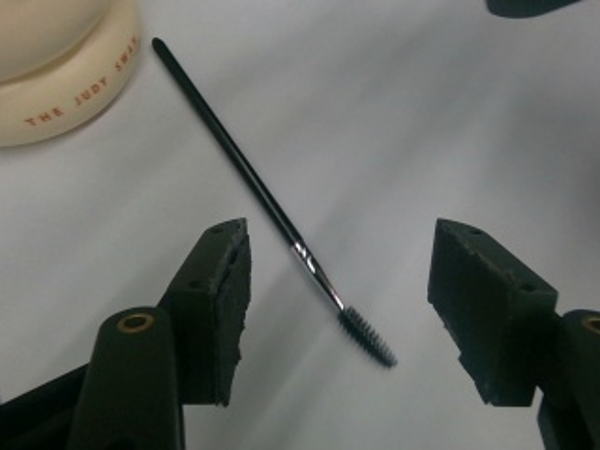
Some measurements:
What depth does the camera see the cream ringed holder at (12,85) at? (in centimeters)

13.1 centimeters

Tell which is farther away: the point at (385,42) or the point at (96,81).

the point at (385,42)

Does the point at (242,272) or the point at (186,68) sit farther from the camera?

the point at (186,68)

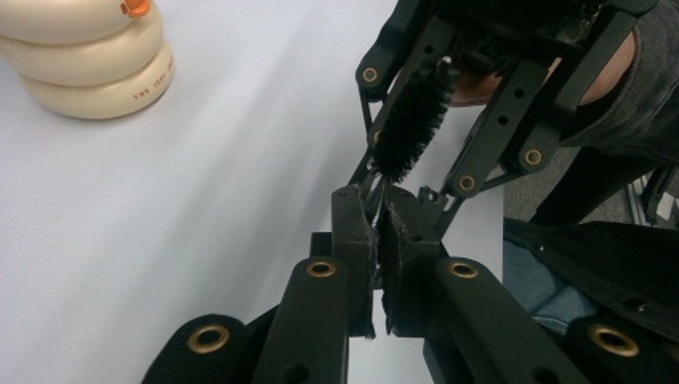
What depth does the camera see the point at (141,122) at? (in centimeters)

26.6 centimeters

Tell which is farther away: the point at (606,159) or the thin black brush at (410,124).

the point at (606,159)

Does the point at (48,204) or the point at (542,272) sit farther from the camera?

the point at (542,272)

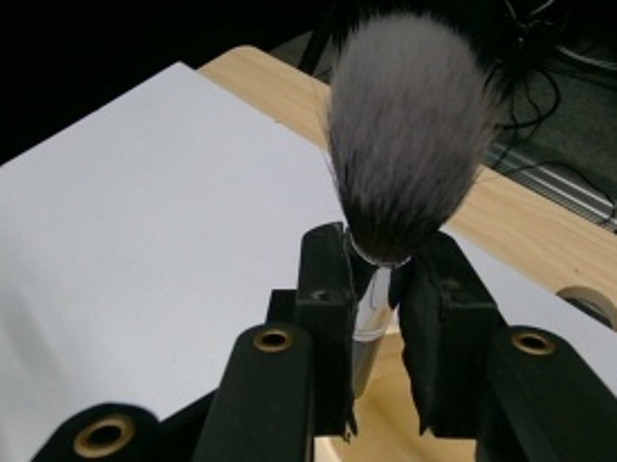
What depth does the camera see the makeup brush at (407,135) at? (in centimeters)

6.7 centimeters

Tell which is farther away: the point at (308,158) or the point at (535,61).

the point at (535,61)

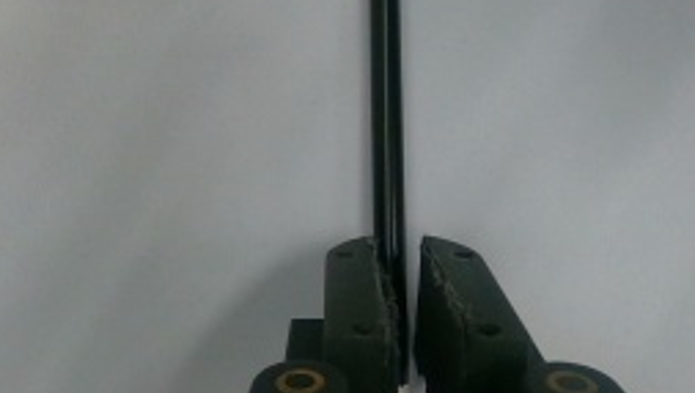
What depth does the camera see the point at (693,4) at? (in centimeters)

12.3 centimeters

